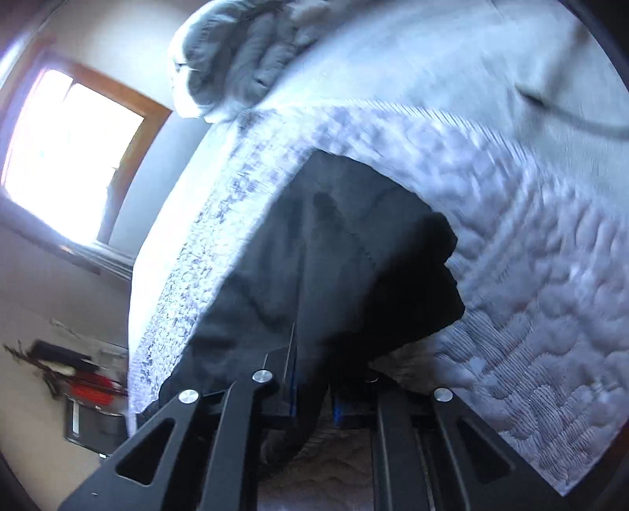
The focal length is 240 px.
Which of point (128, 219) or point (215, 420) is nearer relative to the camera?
point (215, 420)

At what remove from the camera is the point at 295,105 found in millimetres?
421

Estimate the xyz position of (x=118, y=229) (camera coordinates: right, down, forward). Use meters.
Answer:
(-1.677, -0.326, 1.539)

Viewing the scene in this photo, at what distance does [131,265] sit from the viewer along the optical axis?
1.67m

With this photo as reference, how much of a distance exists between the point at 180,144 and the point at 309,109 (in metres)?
1.70

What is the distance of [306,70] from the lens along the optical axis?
1.596ft

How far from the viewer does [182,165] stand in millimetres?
1591

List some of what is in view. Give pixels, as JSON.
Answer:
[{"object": "bundled grey blanket", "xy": [240, 51]}, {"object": "pants", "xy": [346, 267]}, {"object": "bright window", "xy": [67, 153]}]

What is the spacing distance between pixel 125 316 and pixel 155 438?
266.2 centimetres

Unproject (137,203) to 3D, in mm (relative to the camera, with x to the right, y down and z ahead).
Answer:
(-1463, -532, 1540)

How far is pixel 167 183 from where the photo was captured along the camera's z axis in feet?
5.25

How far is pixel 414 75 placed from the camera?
0.726 ft

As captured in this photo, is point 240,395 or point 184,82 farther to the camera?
point 184,82

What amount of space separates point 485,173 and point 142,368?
3.263ft

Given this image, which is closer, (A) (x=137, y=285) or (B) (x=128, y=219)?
(A) (x=137, y=285)

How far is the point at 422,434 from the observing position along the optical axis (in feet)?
0.19

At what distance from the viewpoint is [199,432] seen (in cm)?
5.4

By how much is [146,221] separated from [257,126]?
5.573 ft
